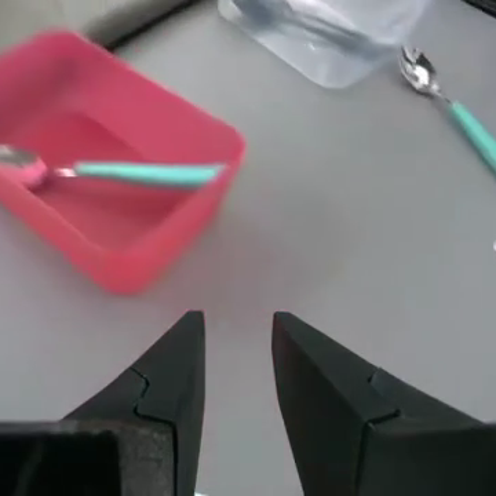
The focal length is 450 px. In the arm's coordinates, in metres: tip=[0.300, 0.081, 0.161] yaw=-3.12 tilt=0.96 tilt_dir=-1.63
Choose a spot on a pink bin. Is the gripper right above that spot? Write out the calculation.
Pink bin: at (53, 101)
Spot straight below the gripper: (184, 458)
Gap right in the image ~ -0.115 m
Gap up in the image ~ 0.266 m
Image right, in the arm's axes = (cos(yaw), sin(yaw)) = (cos(-3.12), sin(-3.12)) = (-1.000, -0.022)
Image up, in the arm's axes = (-sin(yaw), cos(yaw)) = (0.022, -1.000)
Move = gap right * image right + gap up * image up = -0.115 * (-1.000, -0.022) + 0.266 * (0.022, -1.000) = (0.121, -0.263) m
Goal = tip + move = (0.300, 0.081) + (0.121, -0.263) = (0.421, -0.182) m
Length of the move = sqrt(0.121**2 + (-0.263)**2) = 0.289 m
Lined up (within 0.02 m)? 0.289 >= 0.02, so no
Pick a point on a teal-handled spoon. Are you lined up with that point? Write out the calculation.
Teal-handled spoon: at (188, 177)
Spot straight below the gripper: (184, 458)
Gap right in the image ~ -0.004 m
Gap up in the image ~ 0.167 m
Image right, in the arm's axes = (cos(yaw), sin(yaw)) = (cos(-3.12), sin(-3.12)) = (-1.000, -0.022)
Image up, in the arm's axes = (-sin(yaw), cos(yaw)) = (0.022, -1.000)
Move = gap right * image right + gap up * image up = -0.004 * (-1.000, -0.022) + 0.167 * (0.022, -1.000) = (0.008, -0.167) m
Goal = tip + move = (0.300, 0.081) + (0.008, -0.167) = (0.308, -0.086) m
Length of the move = sqrt(0.008**2 + (-0.167)**2) = 0.167 m
Lined up (within 0.02 m)? 0.167 >= 0.02, so no
